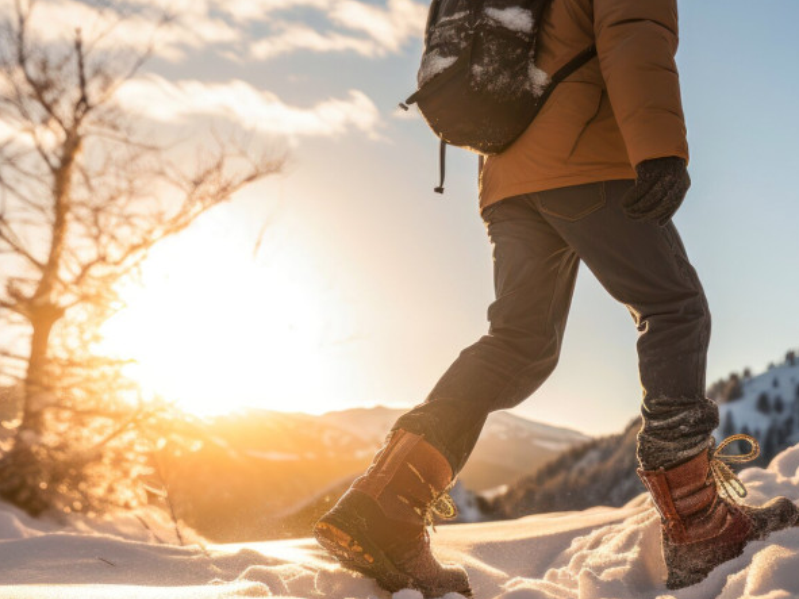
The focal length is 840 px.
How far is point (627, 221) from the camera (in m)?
1.439
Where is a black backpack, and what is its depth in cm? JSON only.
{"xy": [495, 23], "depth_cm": 151.1}
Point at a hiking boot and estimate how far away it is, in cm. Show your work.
Location: (711, 513)
Edge pixels: (664, 528), (790, 499)
Span in pixels = √((790 − 664)² + (528 − 499)²) = 129 px
True span ≈ 21.7 cm
Depth = focal length × true span ÷ span in pixels = 840 × 21.7 ÷ 129 = 141.3 cm
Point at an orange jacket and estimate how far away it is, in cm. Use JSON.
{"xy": [623, 39], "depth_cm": 139.8}
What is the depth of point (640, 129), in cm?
136.5
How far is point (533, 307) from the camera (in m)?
1.573
